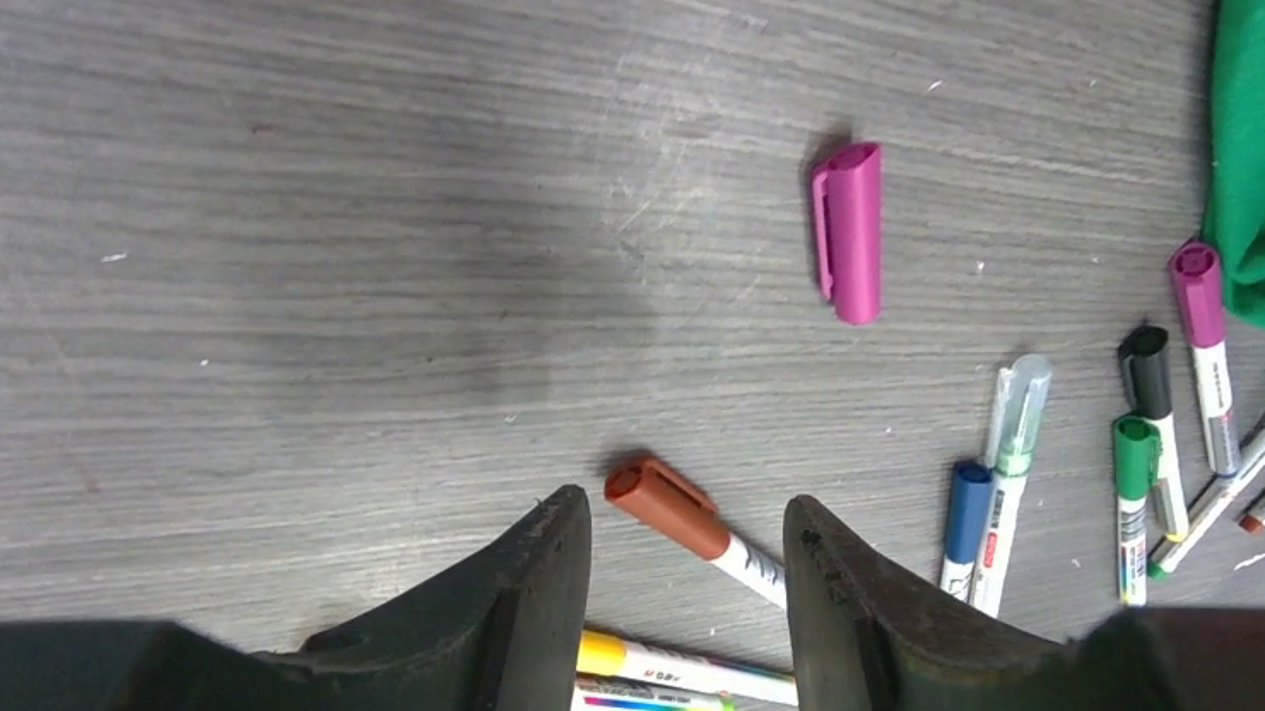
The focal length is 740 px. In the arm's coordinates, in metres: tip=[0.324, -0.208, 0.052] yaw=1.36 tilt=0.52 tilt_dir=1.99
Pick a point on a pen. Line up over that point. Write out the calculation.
Pen: at (648, 487)
Going straight down, the gripper lands at: (622, 417)
Gap right in the picture ≈ 0.002 m
Gap up in the picture ≈ -0.016 m
Picture right, in the arm's axes = (cos(yaw), sin(yaw)) = (cos(1.36), sin(1.36)) = (0.209, 0.978)
Picture up, in the arm's axes = (-sin(yaw), cos(yaw)) = (-0.978, 0.209)
Move = gap right · picture right + gap up · picture up = 0.002 · (0.209, 0.978) + (-0.016) · (-0.978, 0.209) = (0.016, -0.001) m
Goal = tip + move = (0.324, -0.208) + (0.016, -0.001) = (0.340, -0.209) m
Distance to move = √(0.016² + (-0.001)²) = 0.016 m
Lined up before moving (within 0.02 m)? 0.016 < 0.02, so yes
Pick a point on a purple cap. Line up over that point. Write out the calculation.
Purple cap: at (848, 175)
Going straight down, the gripper lands at: (622, 417)
Gap right in the picture ≈ 0.048 m
Gap up in the picture ≈ 0.055 m
Picture right, in the arm's axes = (cos(yaw), sin(yaw)) = (cos(1.36), sin(1.36)) = (0.209, 0.978)
Picture up, in the arm's axes = (-sin(yaw), cos(yaw)) = (-0.978, 0.209)
Move = gap right · picture right + gap up · picture up = 0.048 · (0.209, 0.978) + 0.055 · (-0.978, 0.209) = (-0.044, 0.058) m
Goal = tip + move = (0.324, -0.208) + (-0.044, 0.058) = (0.280, -0.150) m
Distance to move = √((-0.044)² + 0.058²) = 0.073 m
Lined up before moving (within 0.02 m)? 0.073 ≥ 0.02, so no
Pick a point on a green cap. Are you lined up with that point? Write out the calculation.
Green cap: at (1135, 436)
Going straight down, the gripper lands at: (622, 417)
Gap right in the picture ≈ 0.189 m
Gap up in the picture ≈ -0.054 m
Picture right, in the arm's axes = (cos(yaw), sin(yaw)) = (cos(1.36), sin(1.36)) = (0.209, 0.978)
Picture up, in the arm's axes = (-sin(yaw), cos(yaw)) = (-0.978, 0.209)
Move = gap right · picture right + gap up · picture up = 0.189 · (0.209, 0.978) + (-0.054) · (-0.978, 0.209) = (0.092, 0.174) m
Goal = tip + move = (0.324, -0.208) + (0.092, 0.174) = (0.416, -0.034) m
Distance to move = √(0.092² + 0.174²) = 0.197 m
Lined up (within 0.02 m)? 0.197 ≥ 0.02, so no
